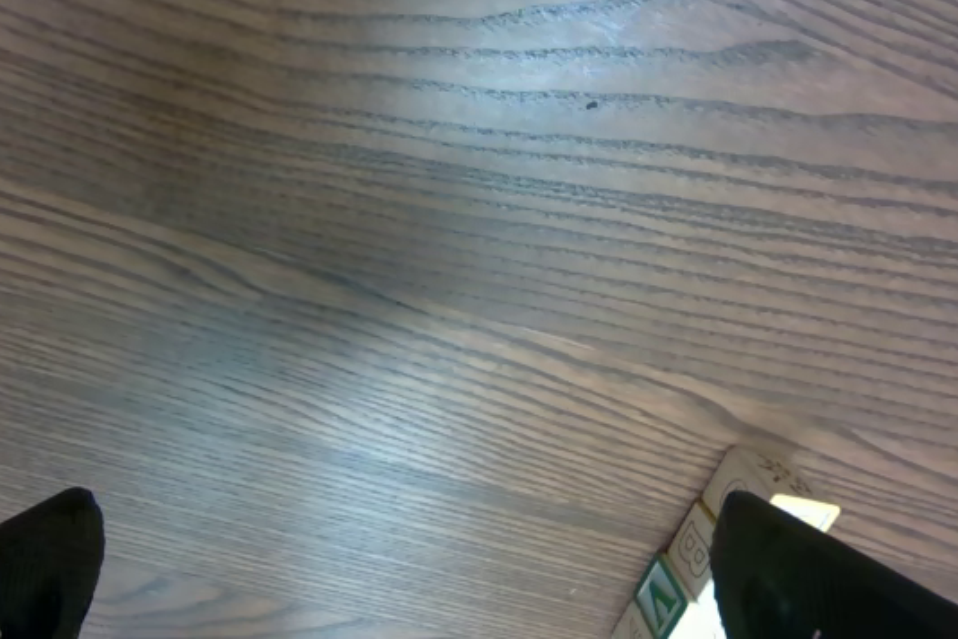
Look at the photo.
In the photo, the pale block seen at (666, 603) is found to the right of the gripper.
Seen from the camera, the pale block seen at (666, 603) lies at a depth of 9.9 in.
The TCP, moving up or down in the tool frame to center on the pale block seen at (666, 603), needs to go 5.9 in down.
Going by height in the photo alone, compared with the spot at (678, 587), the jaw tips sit higher.
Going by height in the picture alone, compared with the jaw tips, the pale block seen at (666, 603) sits lower.
